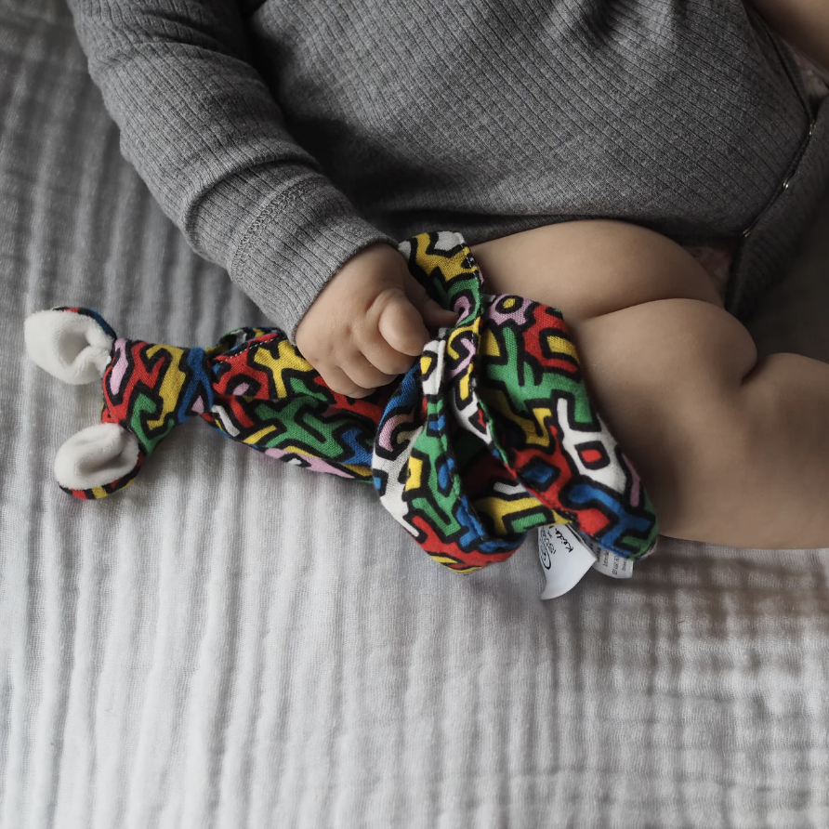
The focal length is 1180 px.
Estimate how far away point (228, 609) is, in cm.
45.4
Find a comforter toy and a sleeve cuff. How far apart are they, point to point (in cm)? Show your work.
Comforter toy: at (401, 436), depth ≈ 44.3 cm
Sleeve cuff: at (297, 248), depth ≈ 45.2 cm
Difference across the image ≈ 8.2 cm
Depth difference = 45.2 - 44.3 = 0.9 cm
Total distance = sqrt(difference across the image^2 + depth difference^2) = sqrt(8.2^2 + 0.9^2) = 8.2 cm
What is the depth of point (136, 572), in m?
0.463
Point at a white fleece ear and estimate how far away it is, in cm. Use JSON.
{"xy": [68, 346], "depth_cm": 47.7}
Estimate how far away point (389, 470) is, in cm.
43.9
